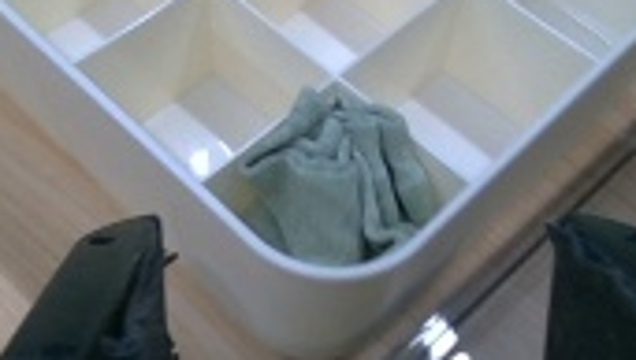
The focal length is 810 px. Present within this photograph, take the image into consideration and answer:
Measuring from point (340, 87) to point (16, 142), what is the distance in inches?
4.69

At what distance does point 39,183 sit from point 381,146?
120mm

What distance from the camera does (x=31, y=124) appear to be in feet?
0.935

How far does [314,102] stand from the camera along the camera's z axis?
0.237m

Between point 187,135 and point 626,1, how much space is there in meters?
0.168

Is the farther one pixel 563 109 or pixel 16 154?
pixel 16 154

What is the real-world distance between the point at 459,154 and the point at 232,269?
113mm

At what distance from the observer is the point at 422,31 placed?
26.8 cm

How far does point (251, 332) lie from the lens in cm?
24.8

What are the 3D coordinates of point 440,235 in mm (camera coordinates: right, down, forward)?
(28, 13, 189)

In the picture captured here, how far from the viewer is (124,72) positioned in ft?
0.851

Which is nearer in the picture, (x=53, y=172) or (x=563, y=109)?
(x=563, y=109)

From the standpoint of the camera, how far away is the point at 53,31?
30.7 centimetres

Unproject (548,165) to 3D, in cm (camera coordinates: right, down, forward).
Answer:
(7.6, -0.5, 27.3)

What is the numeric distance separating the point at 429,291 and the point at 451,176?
0.150 ft

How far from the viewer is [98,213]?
0.268m

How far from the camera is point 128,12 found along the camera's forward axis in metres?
0.313

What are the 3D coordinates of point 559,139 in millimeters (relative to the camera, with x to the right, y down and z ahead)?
(69, -12, 237)

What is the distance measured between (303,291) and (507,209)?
0.115 metres

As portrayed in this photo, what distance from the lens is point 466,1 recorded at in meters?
0.276
